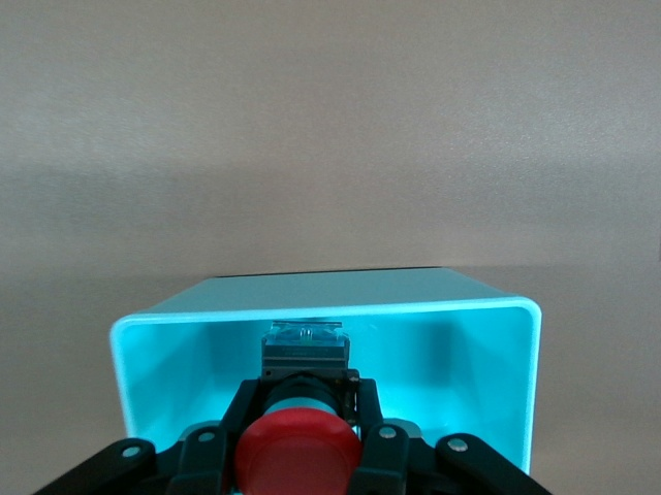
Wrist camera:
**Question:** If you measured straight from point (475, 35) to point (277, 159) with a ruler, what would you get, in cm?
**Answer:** 10.7 cm

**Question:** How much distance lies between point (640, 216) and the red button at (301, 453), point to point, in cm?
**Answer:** 20.3 cm

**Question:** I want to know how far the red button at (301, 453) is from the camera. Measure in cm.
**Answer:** 11.1 cm

